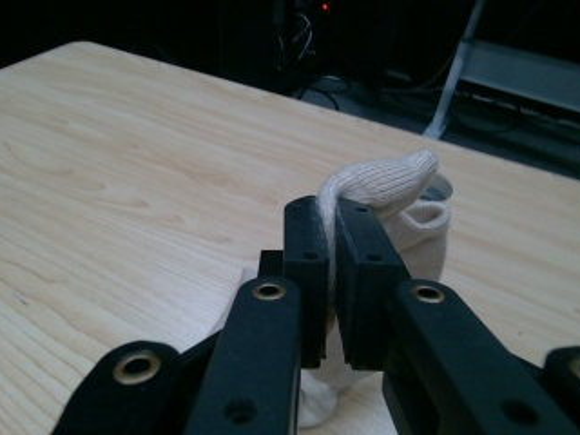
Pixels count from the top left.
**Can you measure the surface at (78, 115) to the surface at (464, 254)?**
Approx. 42.2 cm

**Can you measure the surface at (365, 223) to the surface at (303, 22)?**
Approx. 185.2 cm

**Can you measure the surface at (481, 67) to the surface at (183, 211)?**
Approx. 144.2 cm

